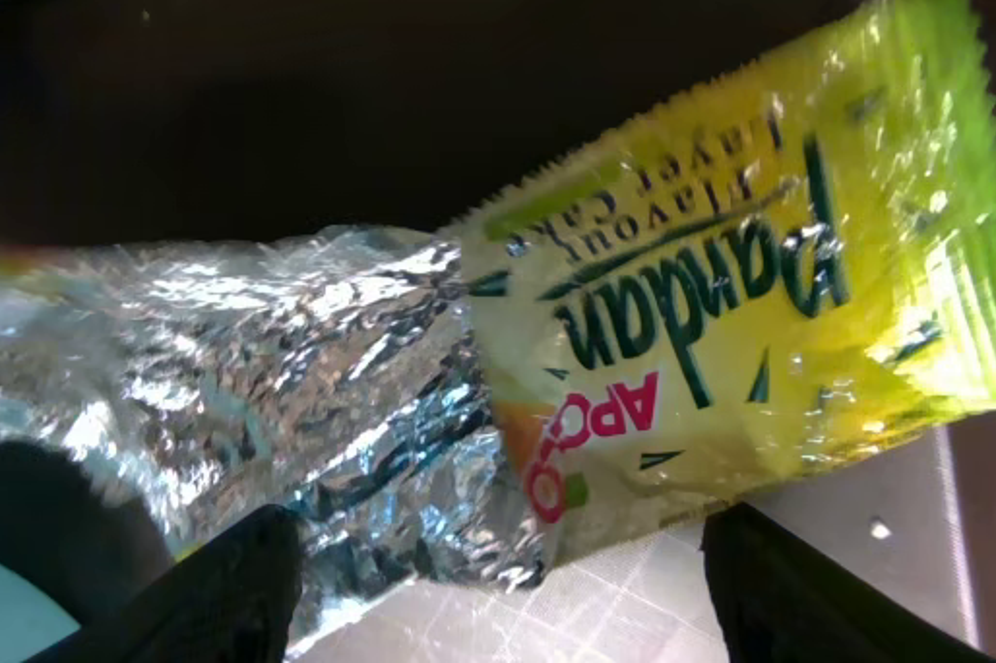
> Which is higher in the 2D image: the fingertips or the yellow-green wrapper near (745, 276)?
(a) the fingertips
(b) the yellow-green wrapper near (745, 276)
(b)
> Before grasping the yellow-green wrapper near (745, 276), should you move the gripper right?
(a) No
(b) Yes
(b)
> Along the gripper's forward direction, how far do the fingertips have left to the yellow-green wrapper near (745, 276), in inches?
0.3 inches
